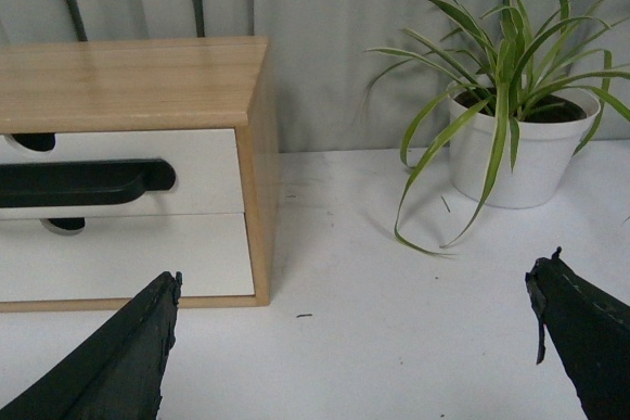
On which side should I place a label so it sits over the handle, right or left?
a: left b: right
a

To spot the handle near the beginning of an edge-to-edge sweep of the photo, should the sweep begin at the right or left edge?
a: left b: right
a

